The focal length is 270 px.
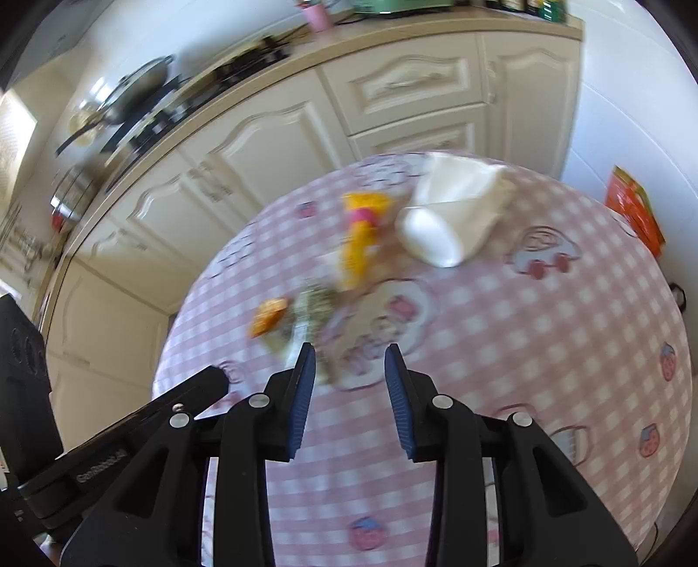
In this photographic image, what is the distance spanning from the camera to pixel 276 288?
0.238 metres

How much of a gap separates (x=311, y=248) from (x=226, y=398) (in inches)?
6.29

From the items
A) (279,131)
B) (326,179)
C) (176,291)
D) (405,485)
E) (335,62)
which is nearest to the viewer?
(405,485)

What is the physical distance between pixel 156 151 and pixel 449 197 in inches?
28.18

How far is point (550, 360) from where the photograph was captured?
0.138m

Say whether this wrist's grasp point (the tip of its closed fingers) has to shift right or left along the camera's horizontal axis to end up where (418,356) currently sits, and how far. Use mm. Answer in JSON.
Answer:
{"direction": "right", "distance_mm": 45}

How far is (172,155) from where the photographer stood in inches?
20.95

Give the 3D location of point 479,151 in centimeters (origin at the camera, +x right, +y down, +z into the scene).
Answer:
(39.9, -40.6, 68.0)

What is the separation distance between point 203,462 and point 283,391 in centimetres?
3.9

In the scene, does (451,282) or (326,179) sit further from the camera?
(326,179)

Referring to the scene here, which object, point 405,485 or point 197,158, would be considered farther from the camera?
point 197,158

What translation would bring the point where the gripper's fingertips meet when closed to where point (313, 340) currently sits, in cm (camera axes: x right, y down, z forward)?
(-2.9, 0.8, 7.5)

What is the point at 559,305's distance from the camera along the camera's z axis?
0.149 m

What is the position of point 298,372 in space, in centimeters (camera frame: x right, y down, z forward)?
(-2.0, 3.5, 9.8)

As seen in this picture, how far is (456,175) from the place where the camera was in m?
0.176

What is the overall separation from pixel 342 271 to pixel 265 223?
123 mm

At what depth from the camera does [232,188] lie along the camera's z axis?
68.6cm

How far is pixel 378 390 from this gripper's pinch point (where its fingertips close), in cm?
5.9

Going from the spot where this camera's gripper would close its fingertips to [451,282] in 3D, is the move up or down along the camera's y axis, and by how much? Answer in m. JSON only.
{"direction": "up", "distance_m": 0.037}

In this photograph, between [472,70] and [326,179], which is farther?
[472,70]

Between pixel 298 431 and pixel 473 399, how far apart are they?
12.1 cm

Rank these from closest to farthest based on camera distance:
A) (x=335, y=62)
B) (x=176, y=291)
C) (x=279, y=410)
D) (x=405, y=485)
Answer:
(x=279, y=410) → (x=405, y=485) → (x=335, y=62) → (x=176, y=291)

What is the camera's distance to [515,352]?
0.150 metres

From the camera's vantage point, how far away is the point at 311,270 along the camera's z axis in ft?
0.769

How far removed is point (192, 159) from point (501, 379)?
2.524 feet

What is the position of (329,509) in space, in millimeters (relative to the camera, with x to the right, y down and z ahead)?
(-14, 161, 139)

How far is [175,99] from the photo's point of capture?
0.483 m
